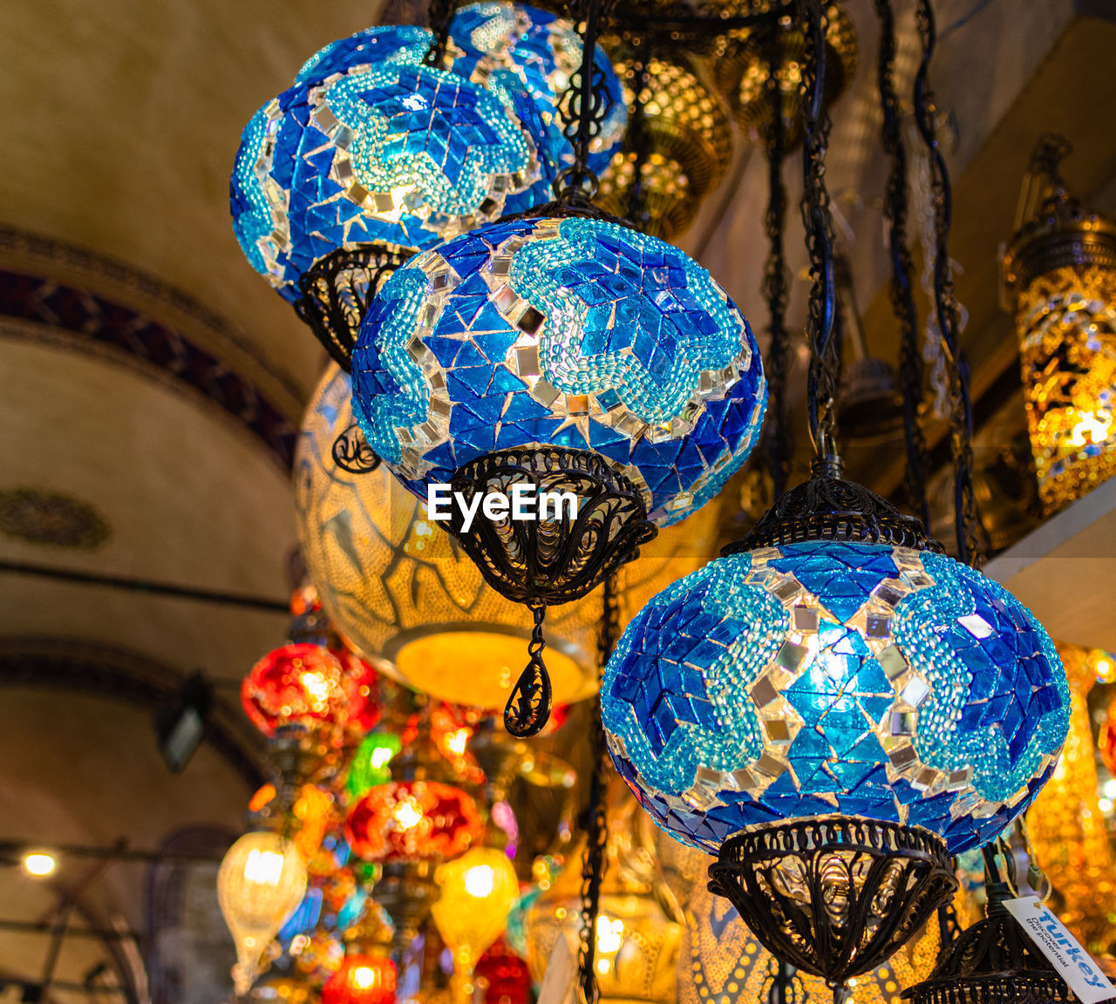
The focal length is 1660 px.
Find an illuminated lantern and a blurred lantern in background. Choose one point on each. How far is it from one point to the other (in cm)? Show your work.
Illuminated lantern: at (558, 404), depth: about 74.9 cm
Blurred lantern in background: at (258, 896), depth: about 195.0 cm
Difference across the image: about 61.7 cm
Depth difference = 195.0 - 74.9 = 120.1 cm
Straight-line distance = sqrt(difference across the image^2 + depth difference^2) = sqrt(61.7^2 + 120.1^2) = 135.0 cm
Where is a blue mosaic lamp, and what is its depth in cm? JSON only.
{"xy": [833, 722], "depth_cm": 70.6}
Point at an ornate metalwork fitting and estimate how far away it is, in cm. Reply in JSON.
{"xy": [833, 889], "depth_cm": 74.4}
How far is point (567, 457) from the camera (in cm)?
75.7
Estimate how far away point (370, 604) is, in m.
1.11
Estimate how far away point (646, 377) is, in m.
0.76
